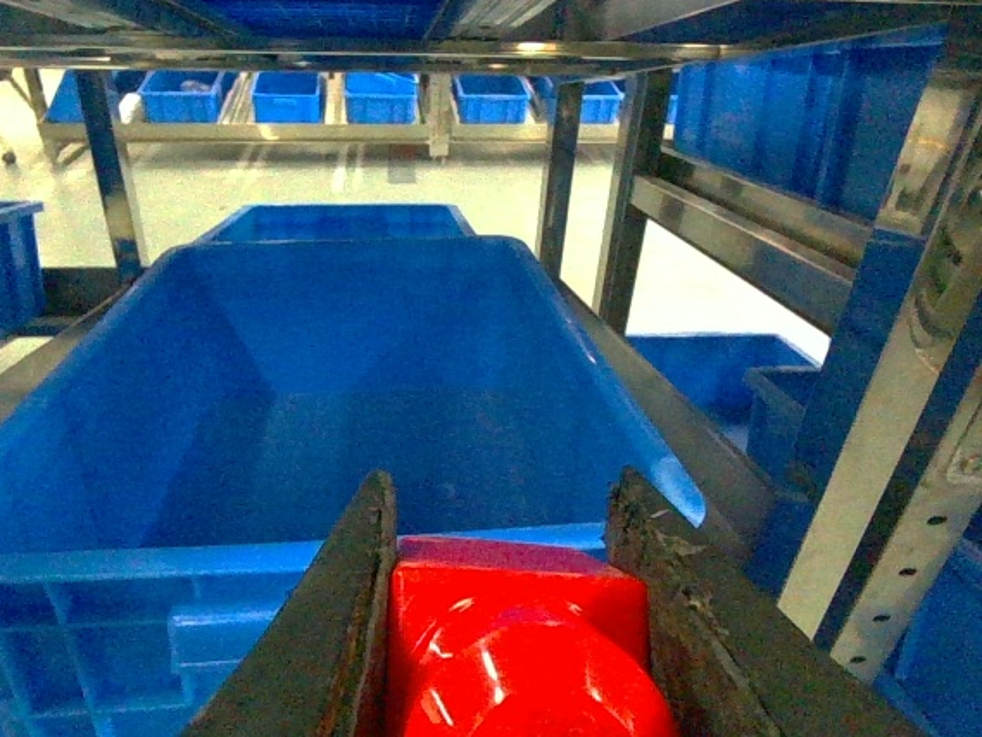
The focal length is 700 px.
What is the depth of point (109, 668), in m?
0.286
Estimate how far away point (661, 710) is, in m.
0.068
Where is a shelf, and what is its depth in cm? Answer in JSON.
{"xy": [641, 201], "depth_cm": 100.7}
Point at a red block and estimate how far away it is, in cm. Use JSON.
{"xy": [515, 642], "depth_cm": 6.9}
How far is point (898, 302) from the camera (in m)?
0.336
